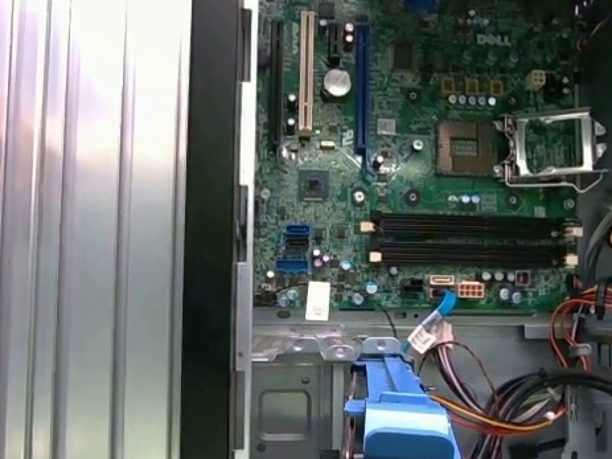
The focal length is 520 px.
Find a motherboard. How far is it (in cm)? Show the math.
Location: (386, 203)
Endpoints: (412, 308), (420, 11)
Size in the image = √((420 − 412)² + (308 − 11)²) = 297 px
Actual size ≈ 21.9 cm
Depth = focal length × actual size ÷ size in the image = 520 × 21.9 ÷ 297 = 38.3 cm
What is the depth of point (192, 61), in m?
0.212
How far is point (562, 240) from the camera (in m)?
0.379
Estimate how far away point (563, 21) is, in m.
0.393
